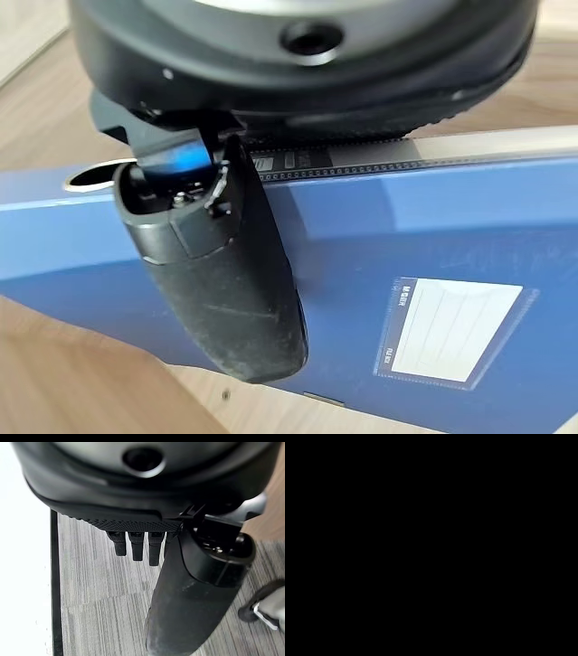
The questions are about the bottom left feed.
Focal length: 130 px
Report the depth value at the spot at pixel (95, 619). (Unit: inches) Format: JSON
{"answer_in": 20.9}
How much distance separates the camera from the spot at pixel (115, 623)? (Unit: inches) Format: JSON
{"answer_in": 20.1}
Which is at less depth: the spot at pixel (176, 577) or the spot at pixel (57, 625)? Format: JSON
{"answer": "spot at pixel (176, 577)"}
Distance between the spot at pixel (94, 648) and the spot at pixel (89, 628) please
(Unit: inches) Format: JSON
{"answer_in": 2.8}
Give the depth of the spot at pixel (94, 648) relative to the camera. (Unit: inches) Format: JSON
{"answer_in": 19.5}
